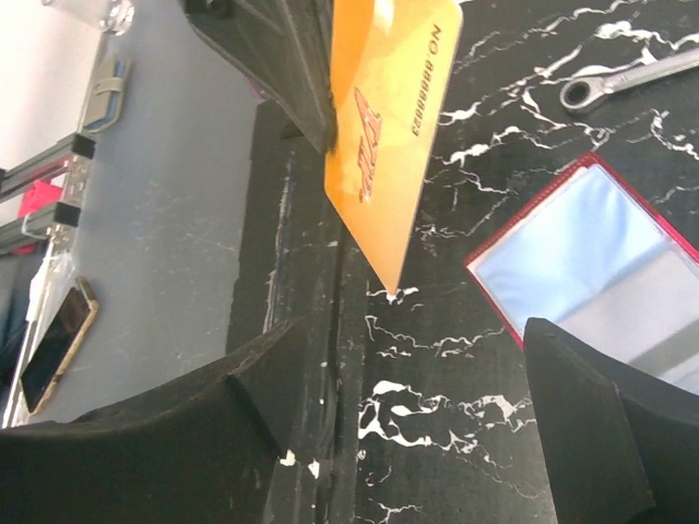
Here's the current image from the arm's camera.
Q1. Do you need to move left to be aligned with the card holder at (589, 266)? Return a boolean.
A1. False

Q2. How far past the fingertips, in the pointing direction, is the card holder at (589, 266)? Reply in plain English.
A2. The forward offset of the card holder at (589, 266) from the gripper's fingertips along the approach axis is 0.083 m.

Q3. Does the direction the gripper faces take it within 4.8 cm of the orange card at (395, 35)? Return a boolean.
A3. False

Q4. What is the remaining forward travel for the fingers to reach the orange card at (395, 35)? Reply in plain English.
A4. Along the tool axis, the orange card at (395, 35) sits beyond the tool tip by 0.029 m.

